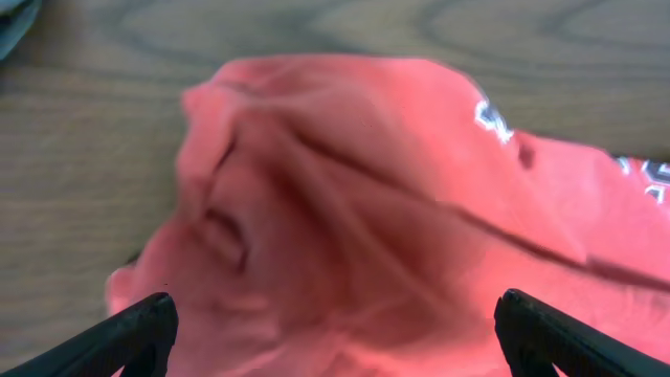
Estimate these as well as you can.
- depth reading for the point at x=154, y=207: 0.178 metres
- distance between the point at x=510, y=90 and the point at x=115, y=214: 0.257 metres
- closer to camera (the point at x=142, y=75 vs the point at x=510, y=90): The point at x=142, y=75
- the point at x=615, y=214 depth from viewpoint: 0.205 metres
